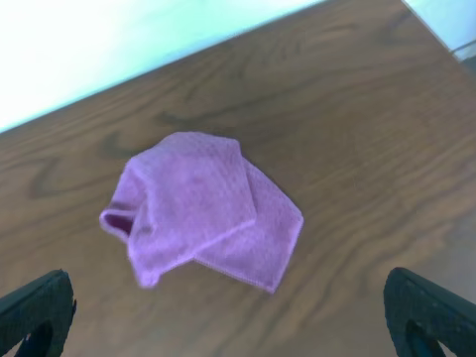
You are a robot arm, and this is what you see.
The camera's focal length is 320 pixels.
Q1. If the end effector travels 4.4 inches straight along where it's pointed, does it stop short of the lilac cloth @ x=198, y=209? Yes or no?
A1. yes

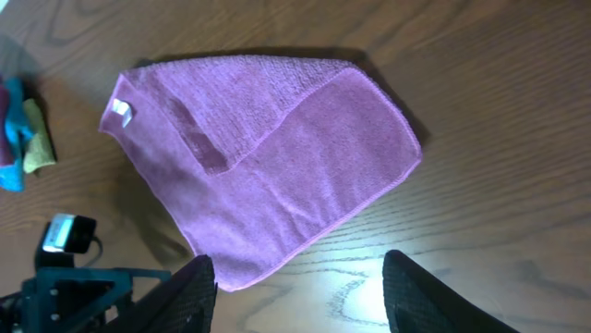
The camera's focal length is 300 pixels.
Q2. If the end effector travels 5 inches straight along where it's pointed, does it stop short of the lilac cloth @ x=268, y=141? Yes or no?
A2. yes

